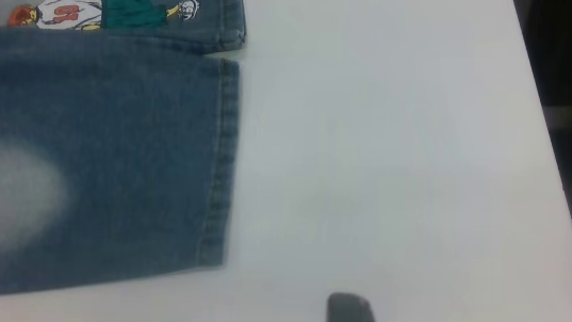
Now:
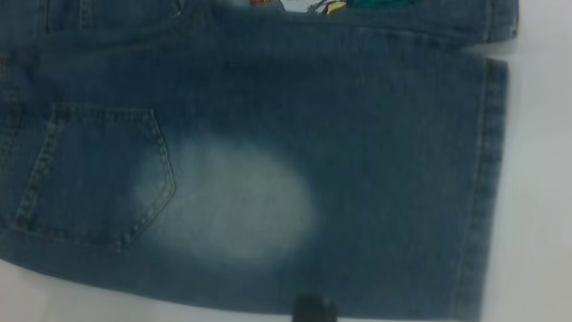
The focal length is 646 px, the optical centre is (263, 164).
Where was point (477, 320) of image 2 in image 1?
[221, 262]
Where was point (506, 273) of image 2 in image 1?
[246, 222]
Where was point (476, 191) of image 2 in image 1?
[218, 160]
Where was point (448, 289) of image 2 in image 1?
[195, 241]
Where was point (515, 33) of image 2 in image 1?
[243, 41]
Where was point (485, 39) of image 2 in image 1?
[220, 48]
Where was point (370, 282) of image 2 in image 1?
[120, 245]
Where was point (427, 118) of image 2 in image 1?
[174, 107]
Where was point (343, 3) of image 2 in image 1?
[97, 26]
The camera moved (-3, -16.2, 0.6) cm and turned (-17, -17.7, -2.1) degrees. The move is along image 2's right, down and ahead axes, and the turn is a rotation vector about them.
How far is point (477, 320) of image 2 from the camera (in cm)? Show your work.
Same point in image 1: (221, 262)
Lens distortion: small
Corrected for the turn = (221, 262) rotated by (17, 17.7, 2.1) degrees = (425, 70)
Disparity in y = 70 - 320 = -250 px
Pixels from centre = 70 - 164 = -94 px
Depth = (focal length · move down - pixels from centre · move ahead) / disparity = (646 · (-16.2) - (-94) · 0.6) / (-250) = (-10465.2 - (-56.4)) / (-250) = -10408.8 / (-250) = 41.6 cm
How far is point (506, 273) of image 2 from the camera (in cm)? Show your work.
Same point in image 1: (246, 222)
Lens distortion: small
Corrected for the turn = (246, 222) rotated by (17, 17.7, 2.1) degrees = (455, 28)
Disparity in y = 28 - 273 = -245 px
Pixels from centre = 28 - 164 = -136 px
Depth = (focal length · move down - pixels from centre · move ahead) / disparity = (646 · (-16.2) - (-136) · 0.6) / (-245) = (-10465.2 - (-81.6)) / (-245) = -10383.6 / (-245) = 42.4 cm
